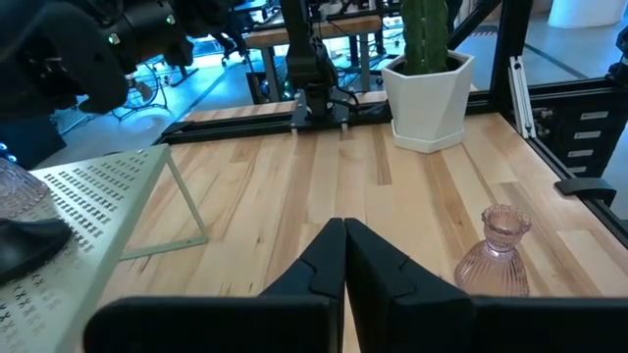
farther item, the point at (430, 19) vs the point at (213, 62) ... The point at (213, 62)
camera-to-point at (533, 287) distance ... 33.0 cm
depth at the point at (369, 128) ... 68.4 cm
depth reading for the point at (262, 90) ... 265.2 cm
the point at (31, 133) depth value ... 296.8 cm
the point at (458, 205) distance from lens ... 44.9 cm
